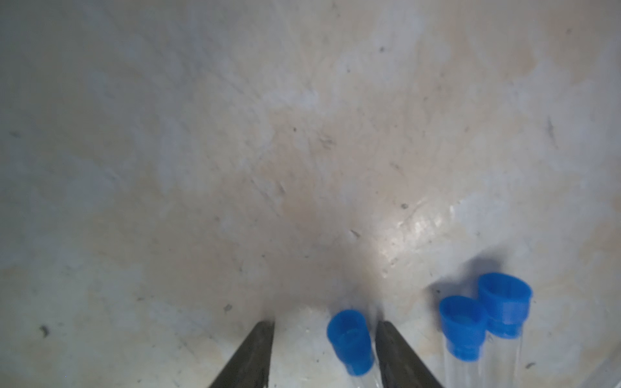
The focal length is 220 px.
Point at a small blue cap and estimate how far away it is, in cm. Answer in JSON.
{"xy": [348, 332], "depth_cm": 8.1}
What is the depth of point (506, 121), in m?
0.07
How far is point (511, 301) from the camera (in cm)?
7.4
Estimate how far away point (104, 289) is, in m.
0.08
